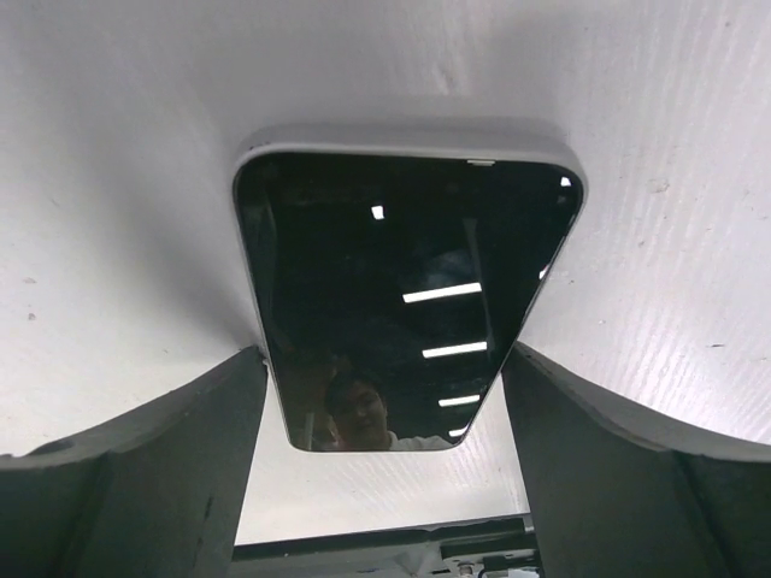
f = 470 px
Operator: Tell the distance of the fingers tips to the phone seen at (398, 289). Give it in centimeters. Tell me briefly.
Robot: Measured from the fingertips, the phone seen at (398, 289) is 4.2 centimeters away.
